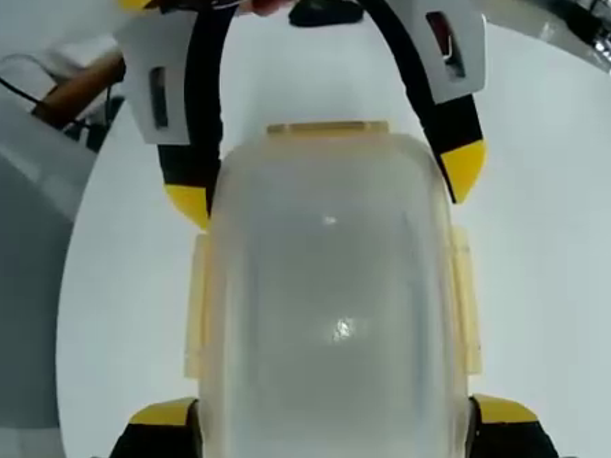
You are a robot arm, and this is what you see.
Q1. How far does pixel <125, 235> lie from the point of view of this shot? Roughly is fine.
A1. around 9 in

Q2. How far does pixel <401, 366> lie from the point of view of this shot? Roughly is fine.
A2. around 4 in

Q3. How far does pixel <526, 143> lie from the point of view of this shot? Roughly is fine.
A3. around 9 in

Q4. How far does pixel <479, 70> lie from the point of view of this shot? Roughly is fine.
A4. around 3 in

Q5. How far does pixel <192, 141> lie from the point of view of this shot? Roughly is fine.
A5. around 4 in

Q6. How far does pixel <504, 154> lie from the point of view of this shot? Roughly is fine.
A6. around 8 in

